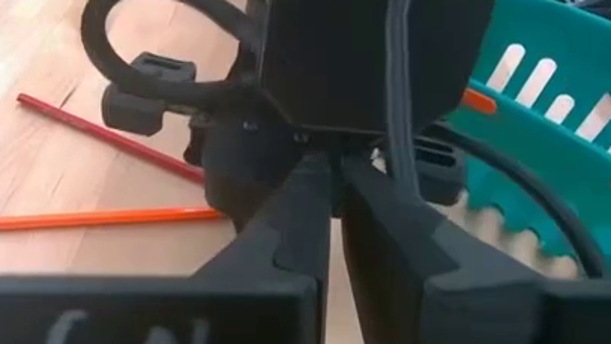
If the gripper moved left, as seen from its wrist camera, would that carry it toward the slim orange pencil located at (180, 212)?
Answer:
Yes.
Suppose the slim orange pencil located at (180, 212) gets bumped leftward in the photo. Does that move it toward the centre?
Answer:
No.
